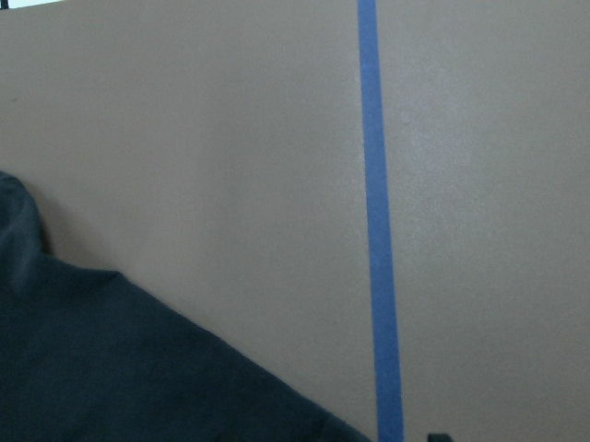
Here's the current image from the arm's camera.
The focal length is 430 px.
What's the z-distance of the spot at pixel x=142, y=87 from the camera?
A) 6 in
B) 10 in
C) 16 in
B

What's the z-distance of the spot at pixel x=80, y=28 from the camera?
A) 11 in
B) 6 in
A

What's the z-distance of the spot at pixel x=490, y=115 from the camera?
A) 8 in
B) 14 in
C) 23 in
A

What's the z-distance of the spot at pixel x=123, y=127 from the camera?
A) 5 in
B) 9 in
B

